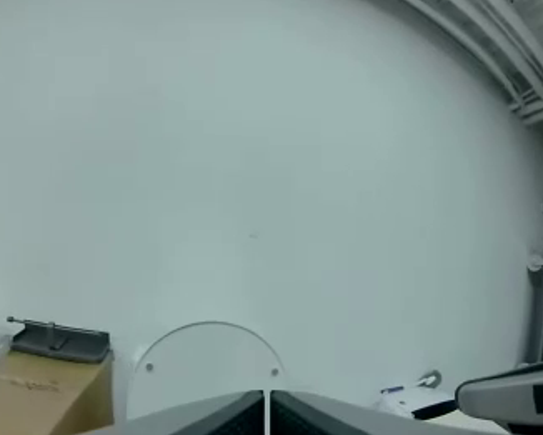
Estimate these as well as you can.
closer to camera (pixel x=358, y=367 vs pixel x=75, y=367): pixel x=75, y=367
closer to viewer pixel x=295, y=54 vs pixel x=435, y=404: pixel x=435, y=404
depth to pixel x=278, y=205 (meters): 0.82
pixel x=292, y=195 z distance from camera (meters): 0.84
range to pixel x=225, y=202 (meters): 0.77
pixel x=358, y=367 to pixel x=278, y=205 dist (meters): 0.66
